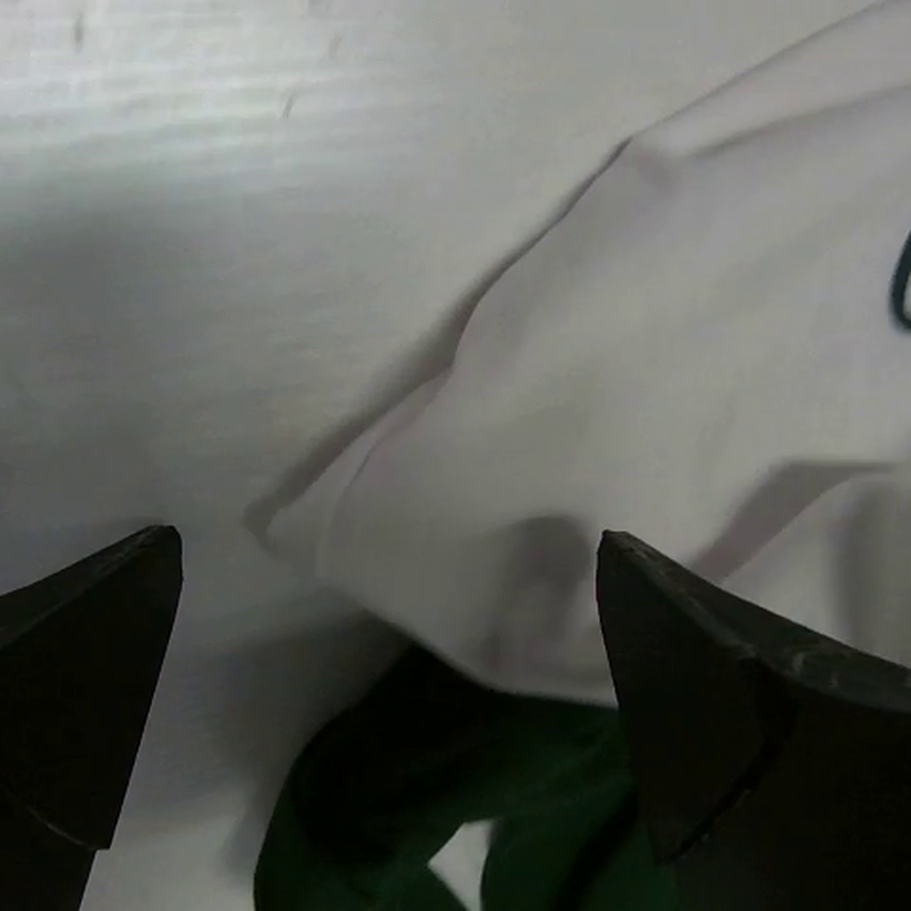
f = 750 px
Moving the white cloth seen at column 731, row 371 away from the photo's centre by pulling: which side is the puller on, left or right?
right
If this photo were placed immediately to the right of another photo, would the white cloth seen at column 731, row 371 be closer to the join than to this photo's outer edge?
no
